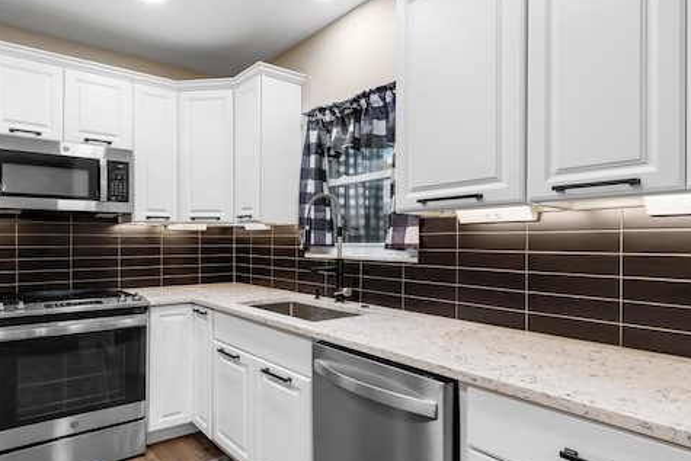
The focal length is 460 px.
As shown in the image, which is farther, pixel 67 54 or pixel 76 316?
pixel 67 54

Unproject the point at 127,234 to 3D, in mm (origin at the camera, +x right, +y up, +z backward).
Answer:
(-1575, -32, -3184)

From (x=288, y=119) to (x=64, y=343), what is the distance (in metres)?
1.93

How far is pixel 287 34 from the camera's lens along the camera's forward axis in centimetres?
312

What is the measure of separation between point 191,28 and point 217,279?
185 cm

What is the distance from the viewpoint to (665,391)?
118cm

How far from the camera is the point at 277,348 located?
2033 millimetres

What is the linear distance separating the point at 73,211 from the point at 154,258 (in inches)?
32.7

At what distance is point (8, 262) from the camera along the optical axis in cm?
268

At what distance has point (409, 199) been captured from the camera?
1957 mm

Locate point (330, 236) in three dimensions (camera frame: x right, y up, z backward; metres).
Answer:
(-0.10, -0.04, -2.93)

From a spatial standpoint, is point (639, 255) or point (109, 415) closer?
point (639, 255)

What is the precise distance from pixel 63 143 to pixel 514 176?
2403mm

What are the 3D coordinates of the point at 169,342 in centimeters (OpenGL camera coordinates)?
(-108, -69, -270)

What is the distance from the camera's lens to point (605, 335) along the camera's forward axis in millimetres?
1688

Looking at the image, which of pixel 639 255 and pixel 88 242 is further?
pixel 88 242

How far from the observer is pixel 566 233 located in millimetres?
1812

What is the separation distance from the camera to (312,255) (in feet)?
10.1

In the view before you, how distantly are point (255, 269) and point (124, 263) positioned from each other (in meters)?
0.96

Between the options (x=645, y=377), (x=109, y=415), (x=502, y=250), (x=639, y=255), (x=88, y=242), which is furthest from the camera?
(x=88, y=242)

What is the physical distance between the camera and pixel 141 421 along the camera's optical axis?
2.53 metres

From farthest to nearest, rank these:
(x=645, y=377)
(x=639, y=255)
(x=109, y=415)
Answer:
(x=109, y=415), (x=639, y=255), (x=645, y=377)

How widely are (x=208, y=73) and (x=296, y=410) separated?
9.45 ft
